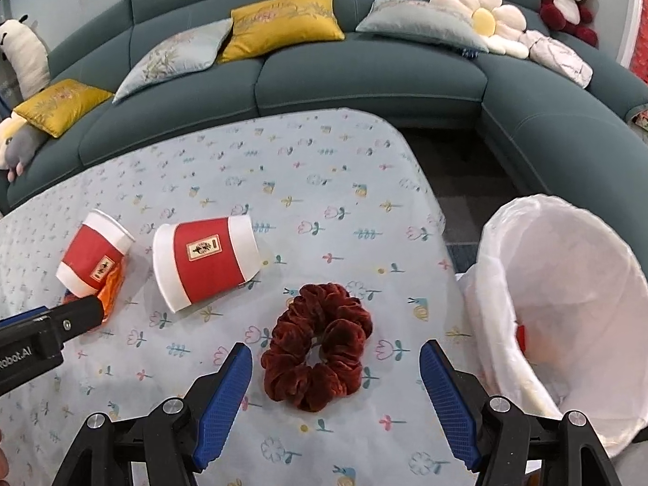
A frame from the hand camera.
<question>To get the white plastic bag at 552,270 over to the soft red scrunchie, would it have to move closer to the camera or farther from the camera?
[A] farther [B] closer</question>
<answer>[B] closer</answer>
<question>To get to the cup, must the soft red scrunchie move right or left in the picture?
[A] right [B] left</question>
<answer>[B] left</answer>
<question>which way does the white plastic bag at 552,270 need to move to get to the soft red scrunchie? left or right?
[A] left [B] right</question>
<answer>[A] left</answer>
<question>Hey, quick question: would the soft red scrunchie be narrow enough for the gripper if the fingers open to 10 centimeters?
[A] No [B] Yes</question>
<answer>[B] Yes</answer>
